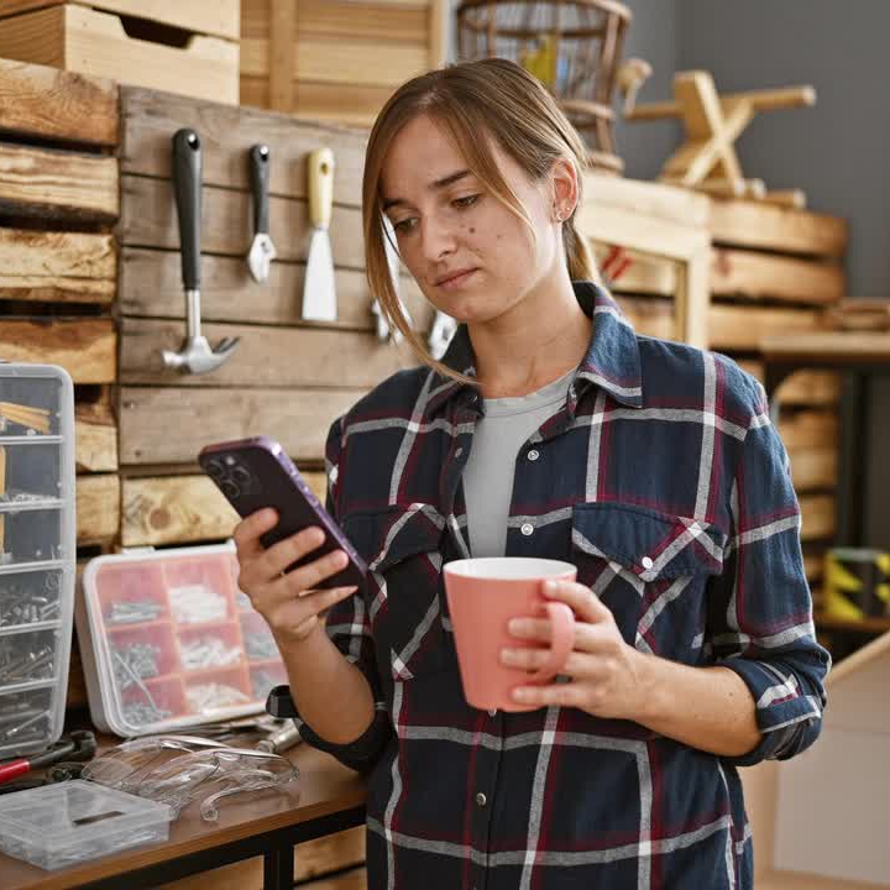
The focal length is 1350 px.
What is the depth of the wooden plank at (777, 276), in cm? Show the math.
Opposite edges: (712, 272), (844, 284)
Actual size ≈ 34.2 cm
Size in pixels = √((844 − 712)² + (284 − 272)²) = 133 px
Depth = focal length × actual size ÷ size in pixels = 1350 × 34.2 ÷ 133 = 347.1 cm
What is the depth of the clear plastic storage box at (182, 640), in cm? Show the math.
Opposite edges: (80, 640), (274, 641)
Actual size ≈ 26.7 cm
Size in pixels = √((274 − 80)² + (641 − 640)²) = 194 px
Depth = focal length × actual size ÷ size in pixels = 1350 × 26.7 ÷ 194 = 185.8 cm
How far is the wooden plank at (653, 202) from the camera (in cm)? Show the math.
Opposite edges: (583, 195), (710, 203)
Actual size ≈ 28.1 cm
Size in pixels = √((710 − 583)² + (203 − 195)²) = 127 px
Depth = focal length × actual size ÷ size in pixels = 1350 × 28.1 ÷ 127 = 298.7 cm
